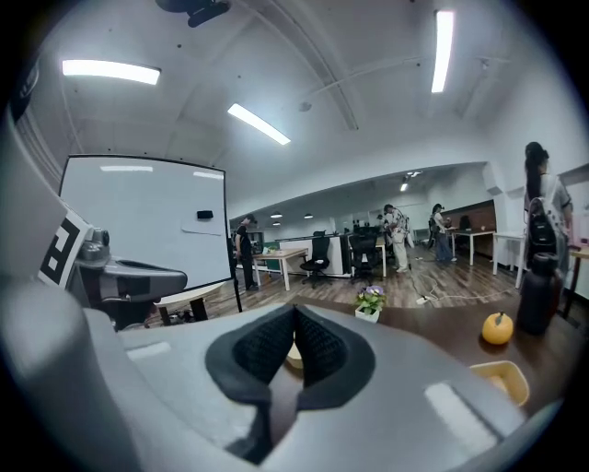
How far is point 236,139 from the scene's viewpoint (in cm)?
278.9

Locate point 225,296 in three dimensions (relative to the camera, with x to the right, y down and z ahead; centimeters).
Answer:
(-152.0, 126.3, 265.9)

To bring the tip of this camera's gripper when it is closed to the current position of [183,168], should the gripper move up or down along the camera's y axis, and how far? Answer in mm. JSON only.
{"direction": "up", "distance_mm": 541}

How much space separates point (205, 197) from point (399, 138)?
136.42 inches

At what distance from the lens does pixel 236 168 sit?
409.9 centimetres

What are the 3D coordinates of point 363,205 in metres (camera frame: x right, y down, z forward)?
(2.672, -1.305, 5.223)

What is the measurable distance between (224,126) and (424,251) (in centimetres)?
695.7

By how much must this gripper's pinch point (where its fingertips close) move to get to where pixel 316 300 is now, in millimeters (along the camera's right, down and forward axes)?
(110, 287, 594)

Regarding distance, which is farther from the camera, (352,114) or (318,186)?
(318,186)

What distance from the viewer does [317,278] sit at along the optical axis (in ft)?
10.701

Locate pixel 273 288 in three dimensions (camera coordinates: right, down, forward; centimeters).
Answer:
(-51.7, 113.6, 298.9)

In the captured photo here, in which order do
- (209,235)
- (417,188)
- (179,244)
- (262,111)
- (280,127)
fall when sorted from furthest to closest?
(417,188), (280,127), (262,111), (209,235), (179,244)

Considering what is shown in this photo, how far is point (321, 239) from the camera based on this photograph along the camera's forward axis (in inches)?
121.24

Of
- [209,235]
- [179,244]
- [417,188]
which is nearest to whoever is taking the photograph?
[179,244]

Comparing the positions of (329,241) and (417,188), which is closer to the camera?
(329,241)

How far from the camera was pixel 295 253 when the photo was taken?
296.3cm

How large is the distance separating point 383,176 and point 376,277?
2.138 metres

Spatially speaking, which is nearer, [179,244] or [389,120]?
[179,244]

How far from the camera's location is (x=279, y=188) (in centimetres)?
388.4

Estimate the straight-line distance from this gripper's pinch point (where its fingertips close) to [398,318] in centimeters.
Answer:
55.1

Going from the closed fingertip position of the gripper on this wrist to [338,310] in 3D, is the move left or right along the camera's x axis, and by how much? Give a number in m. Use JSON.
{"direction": "right", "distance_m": 0.193}

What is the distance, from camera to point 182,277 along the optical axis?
0.150 meters

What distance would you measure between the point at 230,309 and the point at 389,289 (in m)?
2.740

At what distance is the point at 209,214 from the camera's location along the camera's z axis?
88.2 cm

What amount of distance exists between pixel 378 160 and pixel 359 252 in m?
1.924

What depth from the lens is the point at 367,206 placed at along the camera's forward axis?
5159 millimetres

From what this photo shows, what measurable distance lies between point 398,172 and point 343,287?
99.41 inches
